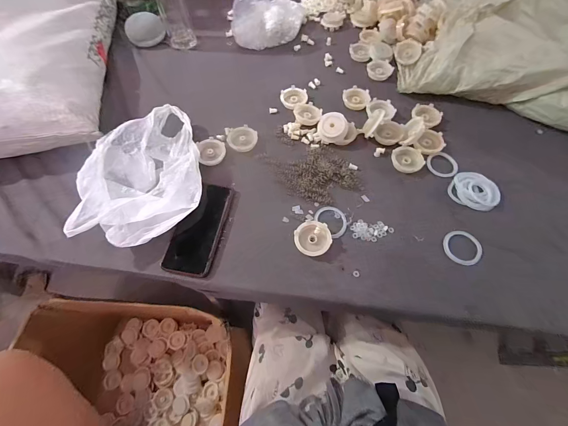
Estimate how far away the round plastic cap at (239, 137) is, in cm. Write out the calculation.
Edge pixels: (225, 138), (258, 138)
Actual size ~ 6.7 cm
Size in the image = 258 - 225 = 33 px
Focal length ~ 270 px
Distance from the camera = focal length * actual size / size in the image = 270 * 6.7 / 33 = 54.8 cm
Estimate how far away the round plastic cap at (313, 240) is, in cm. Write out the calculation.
Edge pixels: (293, 239), (332, 239)
Actual size ~ 6.4 cm
Size in the image = 332 - 293 = 39 px
Distance from the camera = focal length * actual size / size in the image = 270 * 6.4 / 39 = 44.3 cm
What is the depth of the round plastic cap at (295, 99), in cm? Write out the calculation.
Edge pixels: (281, 102), (306, 90)
Actual size ~ 6.2 cm
Size in the image = sqrt((306 - 281)**2 + (102 - 90)**2) = 28 px
Distance from the camera = focal length * actual size / size in the image = 270 * 6.2 / 28 = 59.8 cm
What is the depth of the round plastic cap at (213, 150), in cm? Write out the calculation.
Edge pixels: (197, 149), (226, 149)
Actual size ~ 5.6 cm
Size in the image = 226 - 197 = 29 px
Distance from the camera = focal length * actual size / size in the image = 270 * 5.6 / 29 = 52.1 cm
